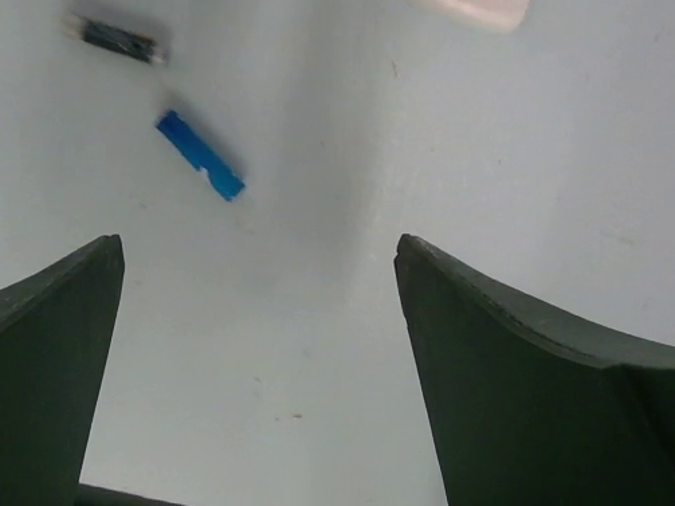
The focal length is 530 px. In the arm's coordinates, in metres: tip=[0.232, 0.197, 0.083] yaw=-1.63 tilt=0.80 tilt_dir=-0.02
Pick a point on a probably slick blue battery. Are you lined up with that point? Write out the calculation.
Probably slick blue battery: at (171, 125)
Going straight down, the gripper lands at: (267, 215)
Offset right in the image ≈ -0.037 m
Offset up in the image ≈ 0.037 m
Image right, in the arm's axes = (cos(yaw), sin(yaw)) = (cos(-1.63), sin(-1.63)) = (-0.059, -0.998)
Image up, in the arm's axes = (-sin(yaw), cos(yaw)) = (0.998, -0.059)
Move = offset right * image right + offset up * image up = -0.037 * (-0.059, -0.998) + 0.037 * (0.998, -0.059) = (0.039, 0.035) m
New position = tip + move = (0.232, 0.197) + (0.039, 0.035) = (0.271, 0.232) m
Distance to move = sqrt(0.039^2 + 0.035^2) = 0.052 m
Lined up (within 0.02 m)? 0.052 >= 0.02, so no
